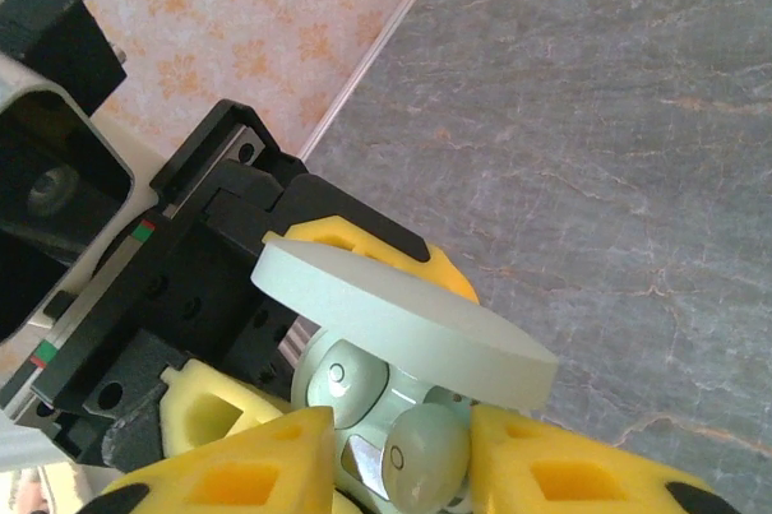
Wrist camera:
What depth does the camera see the lid seen at (398, 316) at, in cm? A rough figure will do. Digits only. 7
Across and up/down, how far is the lid seen at (398, 316) from where the TCP is pointing, in cm? A rough figure will do. Digits only. Use signs: + is left and up. (0, 3)
Left or right of the claw is the seated earbud seen at (348, 380)? left
